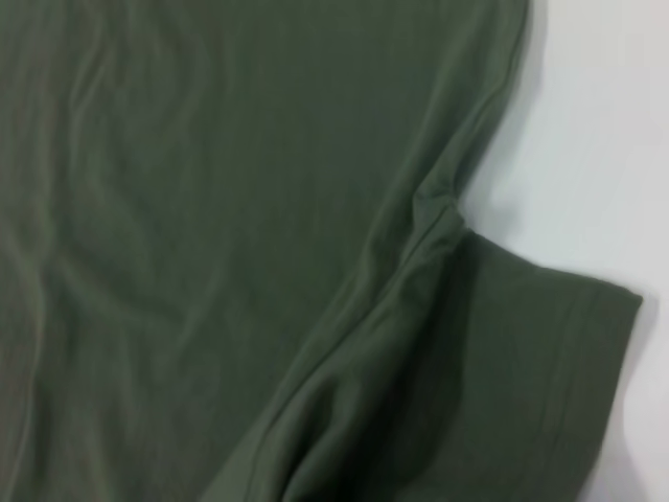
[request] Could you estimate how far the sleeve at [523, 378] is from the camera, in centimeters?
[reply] 21.8 centimeters
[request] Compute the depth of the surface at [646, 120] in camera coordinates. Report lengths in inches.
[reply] 9.2 inches
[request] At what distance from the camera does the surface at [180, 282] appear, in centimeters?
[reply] 29.6 centimeters
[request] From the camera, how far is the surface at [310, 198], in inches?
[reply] 11.1 inches
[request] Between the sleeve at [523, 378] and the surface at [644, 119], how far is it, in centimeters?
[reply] 10.6 centimeters
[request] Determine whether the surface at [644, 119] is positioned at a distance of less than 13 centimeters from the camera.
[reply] nope
